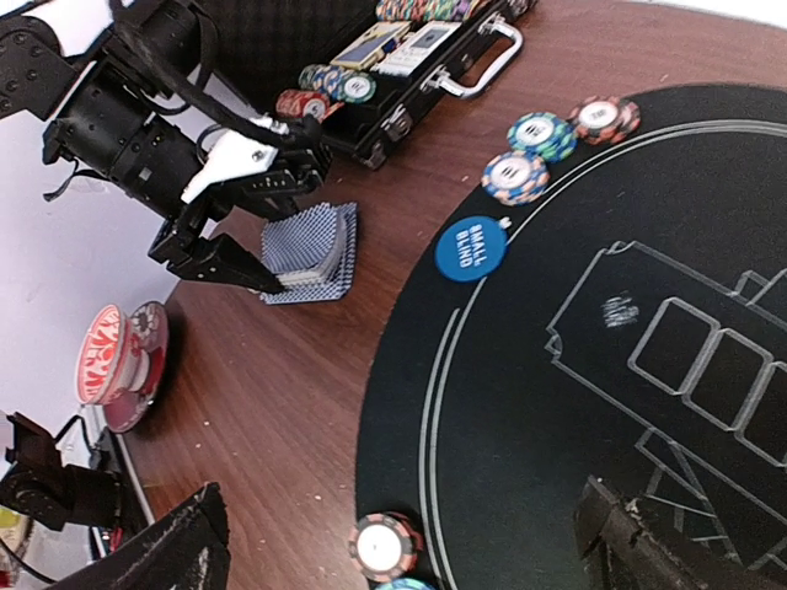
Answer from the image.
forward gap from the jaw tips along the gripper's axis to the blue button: 0.196 m
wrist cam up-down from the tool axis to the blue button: up by 0.004 m
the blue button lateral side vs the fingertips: right
